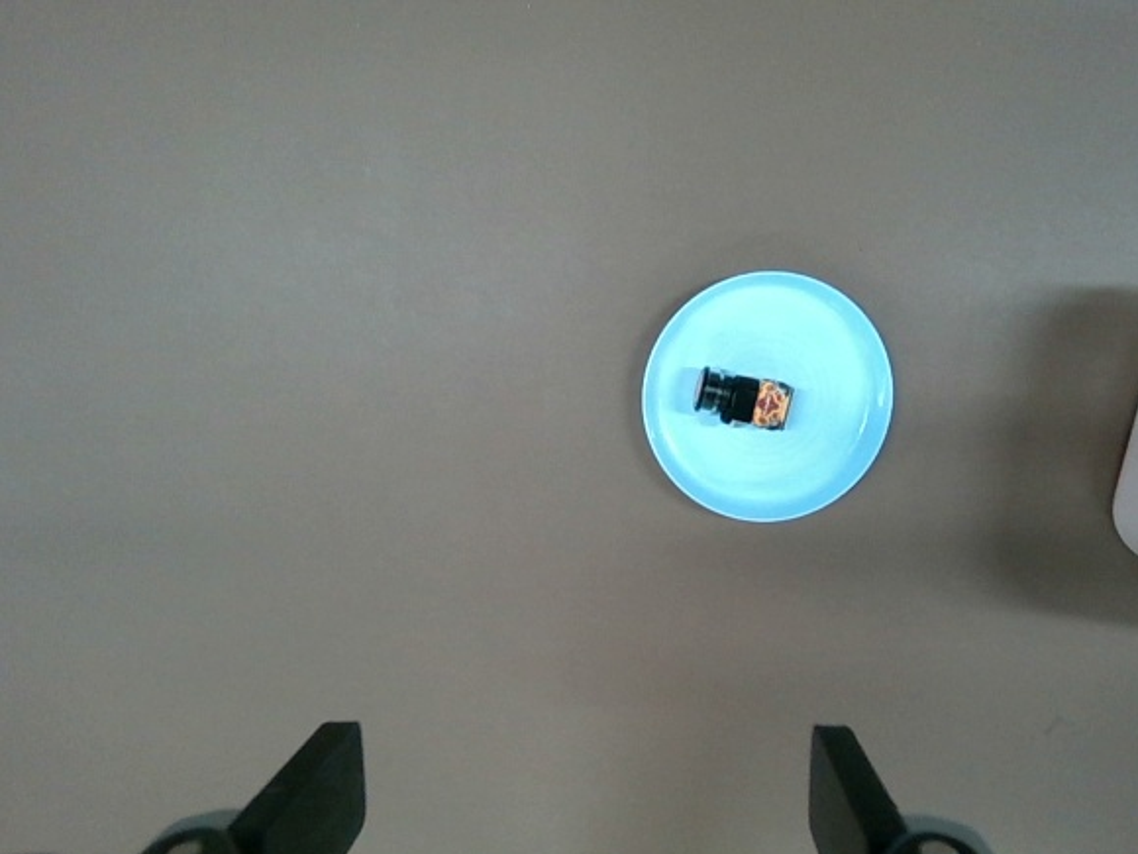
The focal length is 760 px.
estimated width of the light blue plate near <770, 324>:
19 centimetres
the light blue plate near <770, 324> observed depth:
57 centimetres
